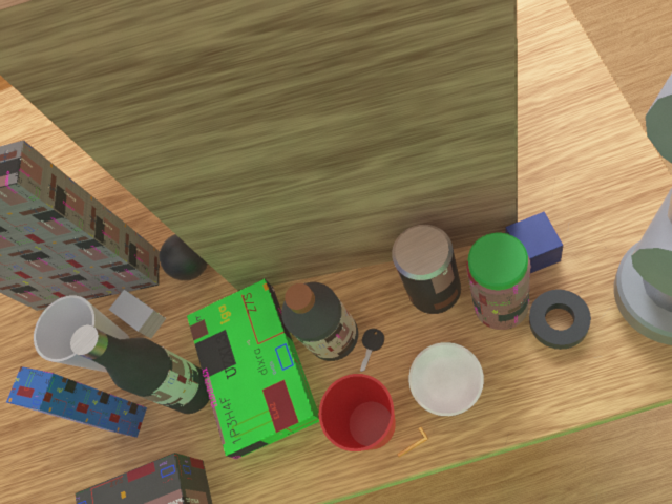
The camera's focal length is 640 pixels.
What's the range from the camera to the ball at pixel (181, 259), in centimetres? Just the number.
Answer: 83.6
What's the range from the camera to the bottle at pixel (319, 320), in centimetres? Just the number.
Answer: 69.3
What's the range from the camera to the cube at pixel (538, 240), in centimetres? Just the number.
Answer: 73.5
